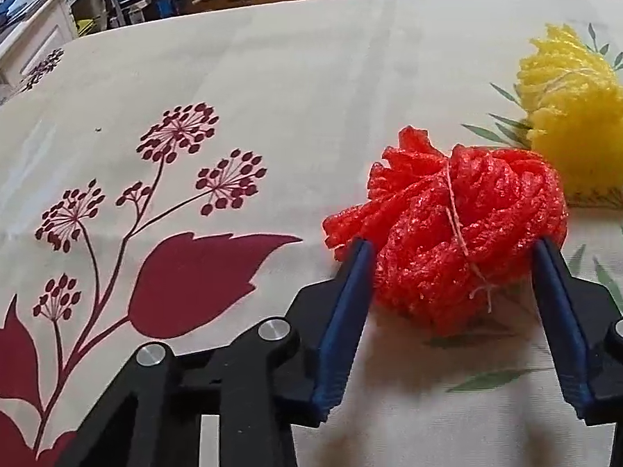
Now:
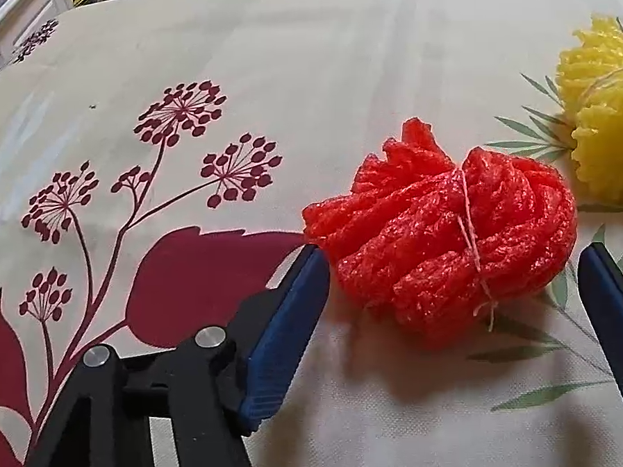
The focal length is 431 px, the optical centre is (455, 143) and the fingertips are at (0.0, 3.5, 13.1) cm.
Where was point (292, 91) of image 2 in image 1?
[277, 109]
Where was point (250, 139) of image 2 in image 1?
[239, 154]
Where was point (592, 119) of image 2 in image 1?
[542, 120]
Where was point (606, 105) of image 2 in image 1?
[553, 107]
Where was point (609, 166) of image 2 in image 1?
[562, 165]
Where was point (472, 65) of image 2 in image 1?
[440, 80]
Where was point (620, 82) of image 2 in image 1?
[567, 85]
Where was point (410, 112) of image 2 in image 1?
[393, 123]
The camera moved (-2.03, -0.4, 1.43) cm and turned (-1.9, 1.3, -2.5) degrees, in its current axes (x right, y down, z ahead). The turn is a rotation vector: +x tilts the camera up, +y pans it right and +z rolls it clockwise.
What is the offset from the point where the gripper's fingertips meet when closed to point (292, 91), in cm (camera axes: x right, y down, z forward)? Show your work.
In image 1: (277, 109)
Lens distortion: too large to triangulate
Estimated depth ≈ 21.5 cm
Right of the camera ≈ -8.6 cm
Down from the camera ≈ -2.8 cm
Offset = (right, down, depth) - fingertips = (-8.6, -2.8, 21.5) - (0.0, 3.5, 13.1) = (-8.6, -6.3, 8.4) cm
Would closing now pinch that exact spot? no
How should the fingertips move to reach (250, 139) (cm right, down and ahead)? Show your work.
In image 1: (239, 154)
Lens distortion: too large to triangulate
Estimated depth ≈ 18.8 cm
Right of the camera ≈ -9.7 cm
Down from the camera ≈ -0.2 cm
Offset = (right, down, depth) - fingertips = (-9.7, -0.2, 18.8) - (0.0, 3.5, 13.1) = (-9.7, -3.7, 5.7) cm
Would closing now pinch that exact spot? no
